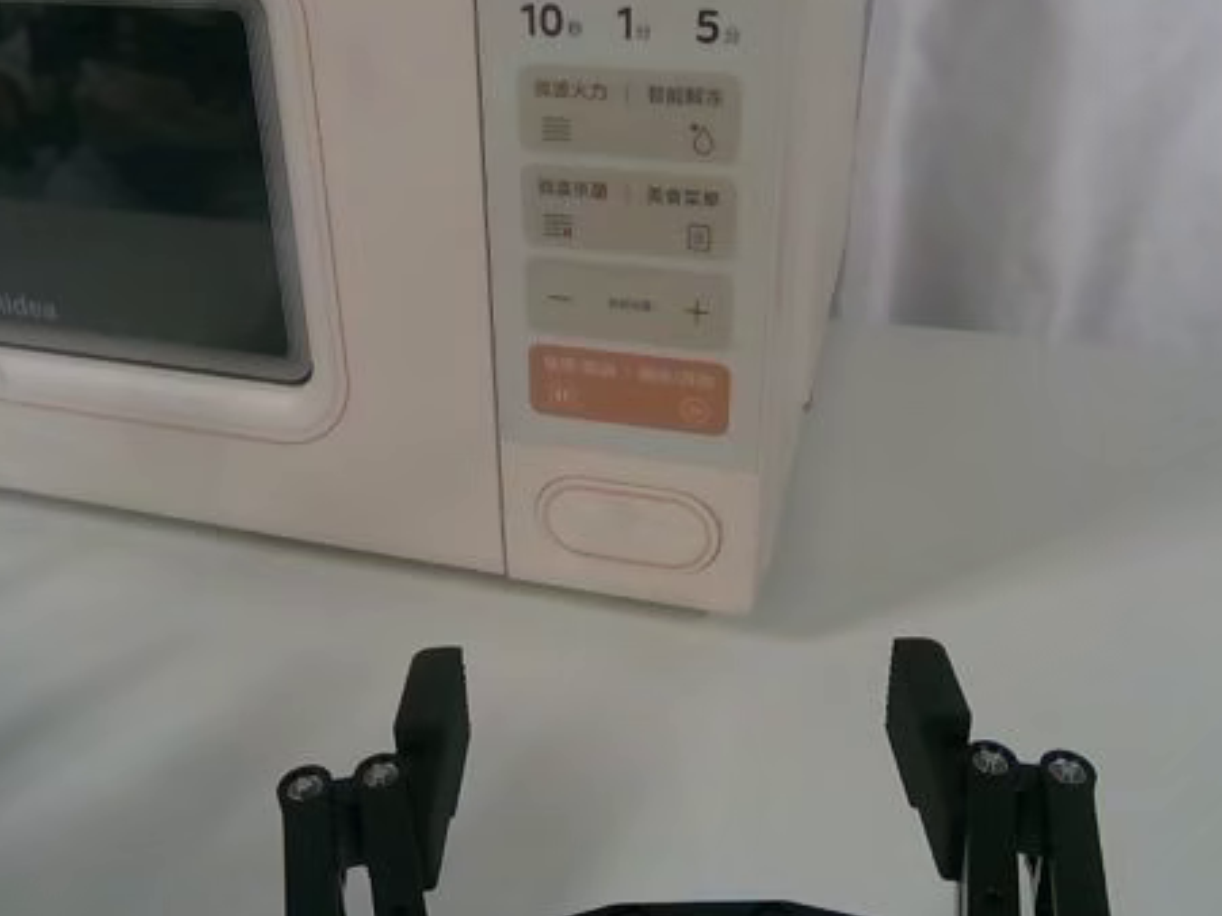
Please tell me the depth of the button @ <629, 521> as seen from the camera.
324 mm.
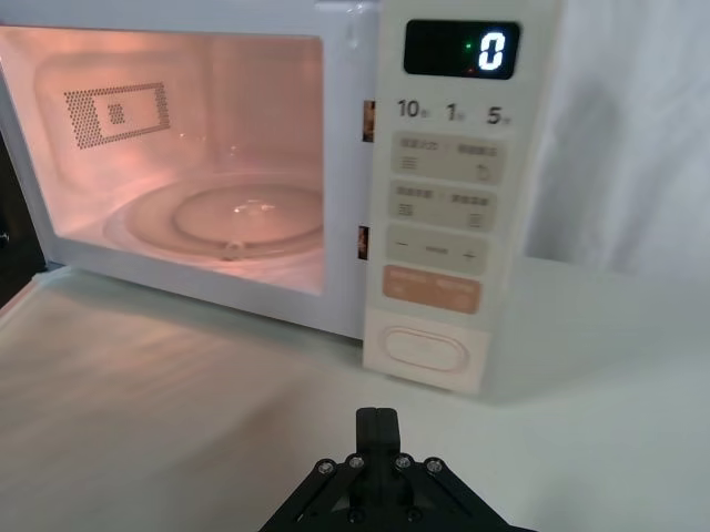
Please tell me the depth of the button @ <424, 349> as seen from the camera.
285 mm.
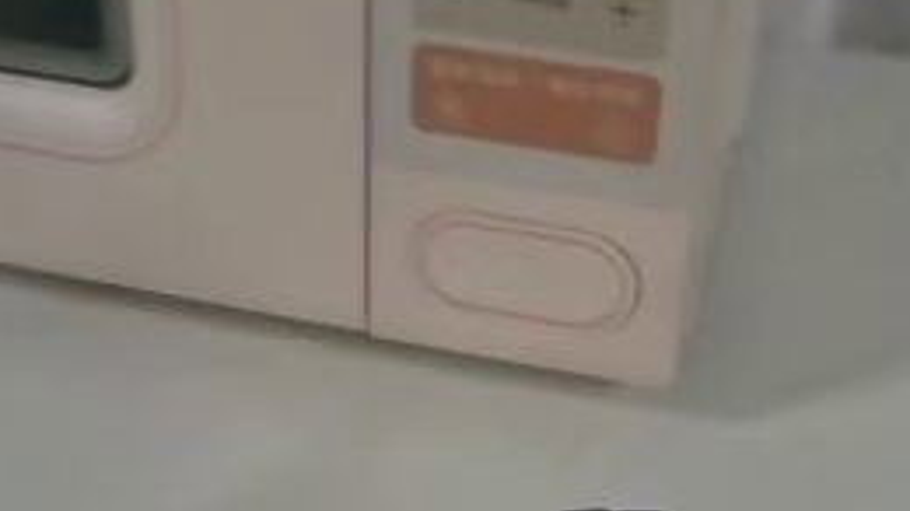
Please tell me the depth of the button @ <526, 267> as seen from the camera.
340 mm.
